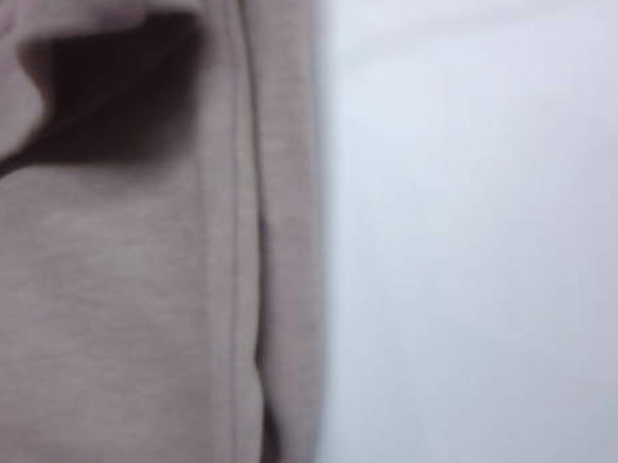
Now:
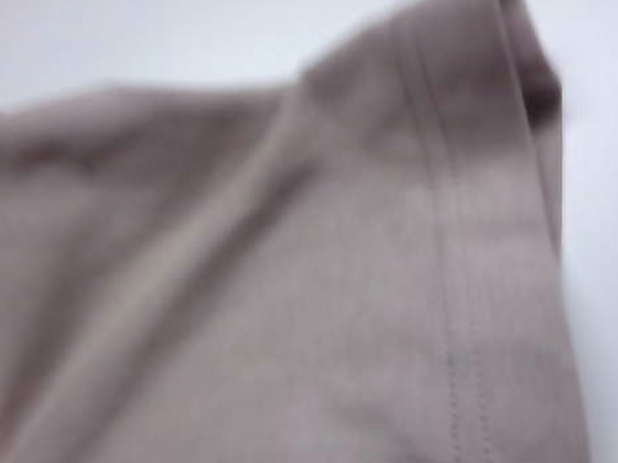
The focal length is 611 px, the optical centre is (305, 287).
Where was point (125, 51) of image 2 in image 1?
out of view
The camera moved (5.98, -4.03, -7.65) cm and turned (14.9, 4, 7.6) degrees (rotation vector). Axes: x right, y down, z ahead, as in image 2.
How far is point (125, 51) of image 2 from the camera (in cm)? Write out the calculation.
Match in image 1: out of view, so can't triangulate
Depth ≈ 21.1 cm
